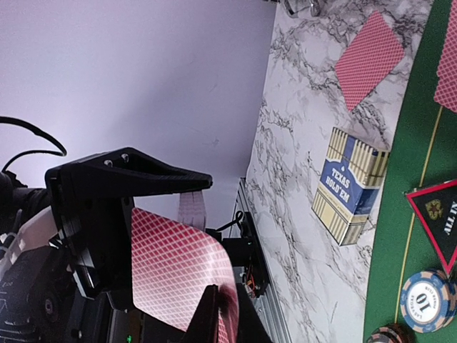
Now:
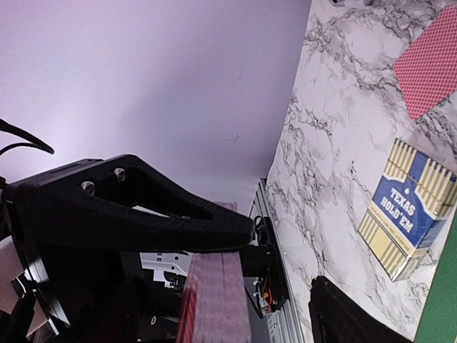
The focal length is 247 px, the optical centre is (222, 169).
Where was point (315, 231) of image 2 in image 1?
[285, 217]
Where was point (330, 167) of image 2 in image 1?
[293, 159]
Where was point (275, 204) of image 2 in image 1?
[253, 199]
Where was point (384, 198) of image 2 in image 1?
[328, 177]
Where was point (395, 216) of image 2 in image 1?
[336, 191]
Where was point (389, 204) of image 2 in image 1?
[331, 181]
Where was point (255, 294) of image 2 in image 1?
[242, 283]
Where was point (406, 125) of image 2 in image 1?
[345, 116]
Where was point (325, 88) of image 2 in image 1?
[286, 91]
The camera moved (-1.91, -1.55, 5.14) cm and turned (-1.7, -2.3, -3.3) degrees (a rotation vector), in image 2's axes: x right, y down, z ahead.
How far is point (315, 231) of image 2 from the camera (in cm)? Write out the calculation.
In image 1: (285, 217)
Lens distortion: too large to triangulate
Estimated depth: about 31.1 cm
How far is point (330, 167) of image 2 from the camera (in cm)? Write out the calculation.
In image 1: (293, 159)
Lens distortion: too large to triangulate
Estimated depth: about 29.1 cm
